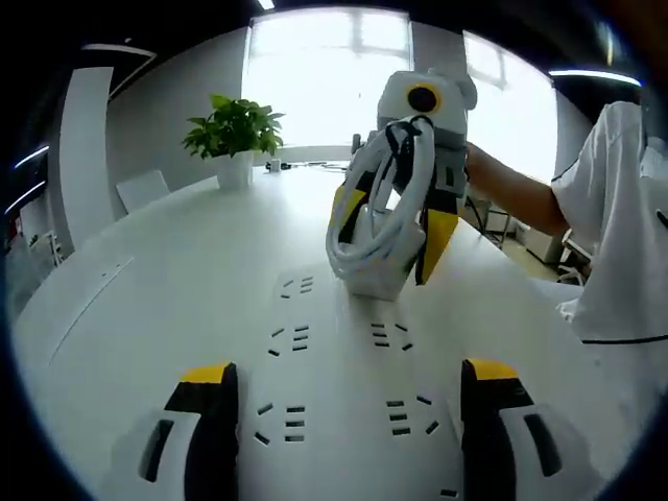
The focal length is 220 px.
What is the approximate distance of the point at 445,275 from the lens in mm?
210

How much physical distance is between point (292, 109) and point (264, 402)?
93.71 inches

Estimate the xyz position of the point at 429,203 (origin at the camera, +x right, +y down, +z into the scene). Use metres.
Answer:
(0.058, -0.040, 0.136)

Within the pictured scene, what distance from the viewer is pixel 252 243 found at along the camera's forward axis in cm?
27.4

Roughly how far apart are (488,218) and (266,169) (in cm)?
251.0

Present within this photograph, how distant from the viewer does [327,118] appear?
6.115 feet

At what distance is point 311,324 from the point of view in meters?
0.128

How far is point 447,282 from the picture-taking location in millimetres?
200

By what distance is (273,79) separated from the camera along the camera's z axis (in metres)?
1.582

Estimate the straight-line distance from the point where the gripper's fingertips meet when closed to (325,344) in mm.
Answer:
15

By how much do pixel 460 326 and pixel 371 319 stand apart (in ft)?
0.251

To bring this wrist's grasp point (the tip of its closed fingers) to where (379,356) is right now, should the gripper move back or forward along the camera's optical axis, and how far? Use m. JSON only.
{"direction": "back", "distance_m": 0.019}

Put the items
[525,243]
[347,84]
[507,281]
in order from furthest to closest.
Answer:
1. [525,243]
2. [347,84]
3. [507,281]

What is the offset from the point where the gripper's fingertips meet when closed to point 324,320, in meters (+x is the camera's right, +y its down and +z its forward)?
(-0.009, -0.015, 0.006)

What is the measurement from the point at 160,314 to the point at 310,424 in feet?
0.583

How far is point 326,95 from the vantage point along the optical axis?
5.680 ft

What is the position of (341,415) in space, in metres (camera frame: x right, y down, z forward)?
(-0.001, 0.063, 0.075)

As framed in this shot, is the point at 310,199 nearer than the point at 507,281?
No

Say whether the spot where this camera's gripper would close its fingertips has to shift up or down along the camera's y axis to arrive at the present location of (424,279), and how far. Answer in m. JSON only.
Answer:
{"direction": "up", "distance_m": 0.041}

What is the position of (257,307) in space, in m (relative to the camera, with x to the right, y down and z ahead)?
(-0.071, 0.037, 0.170)

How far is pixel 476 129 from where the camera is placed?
72.69 inches

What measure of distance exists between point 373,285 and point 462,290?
104 mm

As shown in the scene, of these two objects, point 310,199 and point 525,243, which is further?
point 525,243

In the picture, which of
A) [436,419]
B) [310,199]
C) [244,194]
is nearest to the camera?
[436,419]

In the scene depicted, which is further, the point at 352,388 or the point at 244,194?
the point at 244,194

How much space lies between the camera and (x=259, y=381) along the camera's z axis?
0.315ft

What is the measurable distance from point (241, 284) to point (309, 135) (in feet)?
7.189
